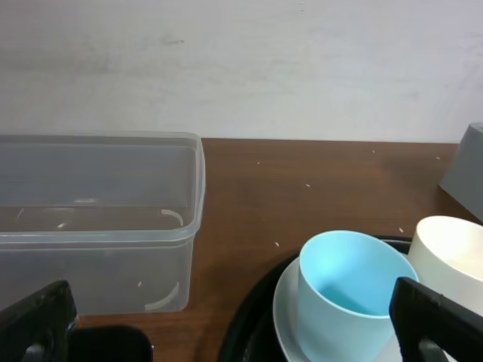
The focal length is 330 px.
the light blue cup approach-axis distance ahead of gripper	12.8 cm.
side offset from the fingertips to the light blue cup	9.1 cm to the right.
